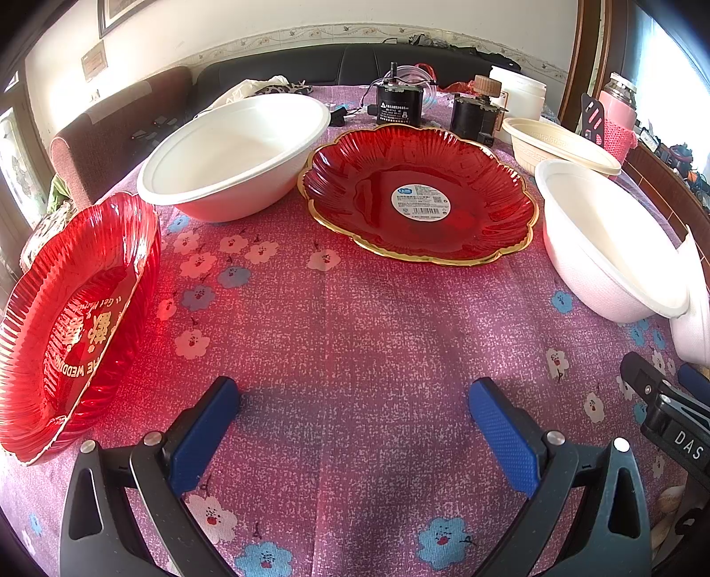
Point (268, 74) appears at a camera distance of 96.7 centimetres.
Point (268, 329) appears at a camera distance of 12.7 centimetres.
Point (464, 125) appears at a camera distance of 24.5 centimetres.
Point (132, 376) appears at a camera distance of 10.8 centimetres.
Point (334, 73) appears at a camera distance of 97.4 centimetres.
Point (335, 452) appears at a camera distance of 9.5 centimetres.
